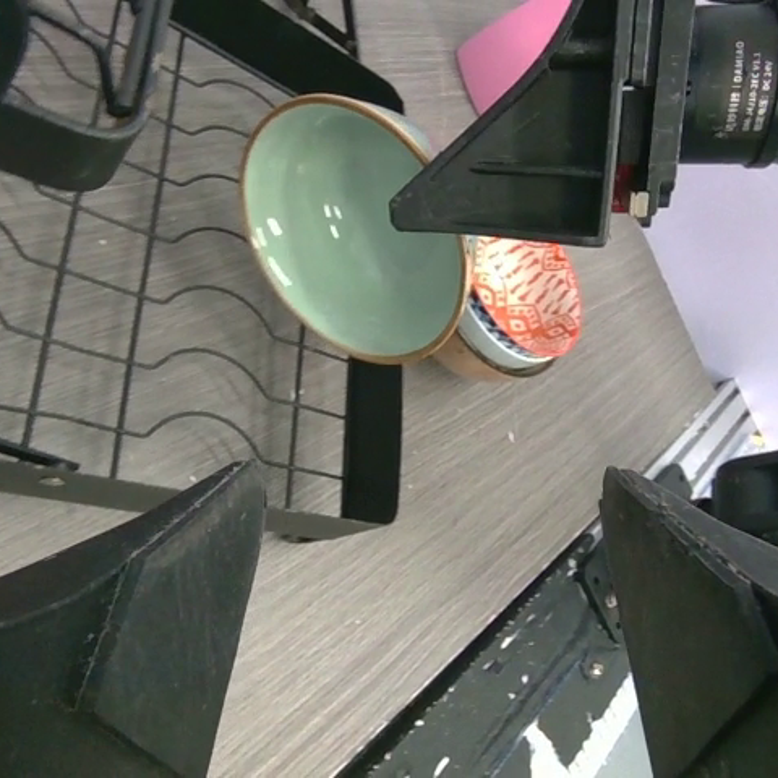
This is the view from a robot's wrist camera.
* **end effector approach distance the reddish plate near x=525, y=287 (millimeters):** 276
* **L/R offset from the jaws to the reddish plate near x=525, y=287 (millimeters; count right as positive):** 61
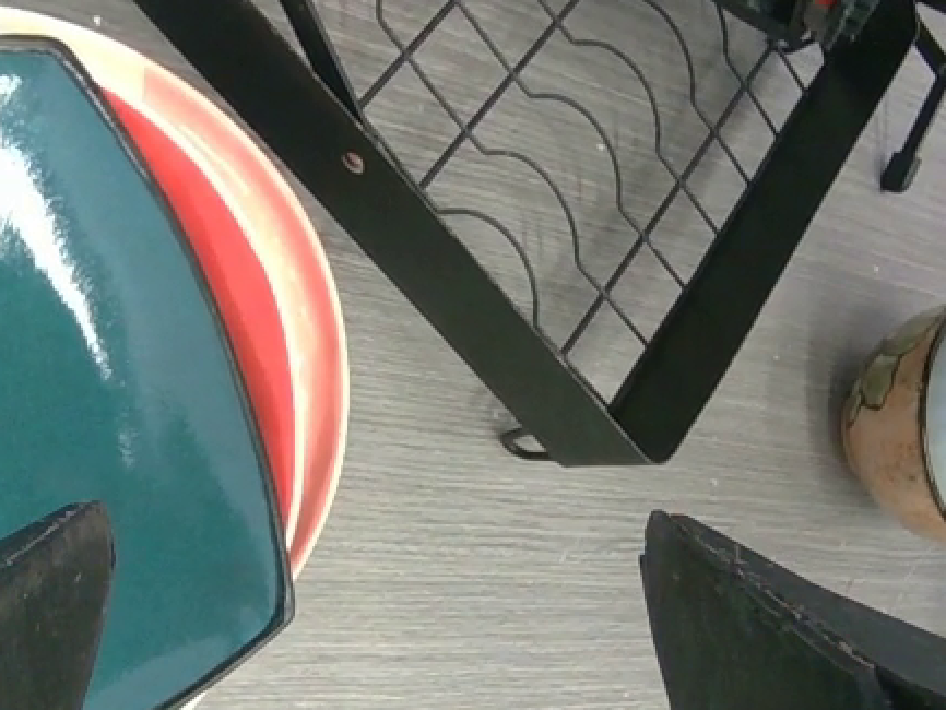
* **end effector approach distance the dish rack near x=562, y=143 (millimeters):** 266
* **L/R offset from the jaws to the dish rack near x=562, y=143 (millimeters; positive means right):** 78
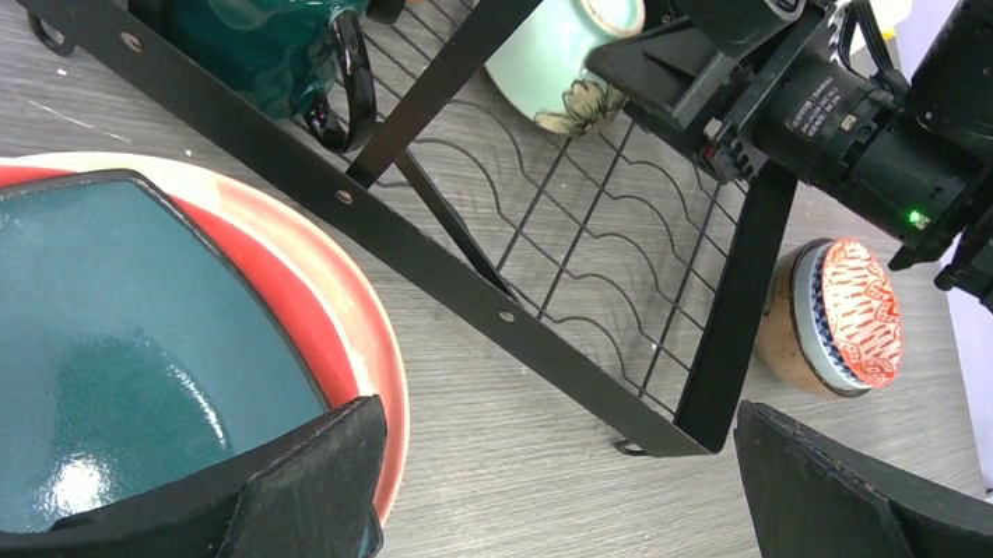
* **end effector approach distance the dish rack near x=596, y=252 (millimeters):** 222
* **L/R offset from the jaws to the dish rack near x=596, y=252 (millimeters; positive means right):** 22
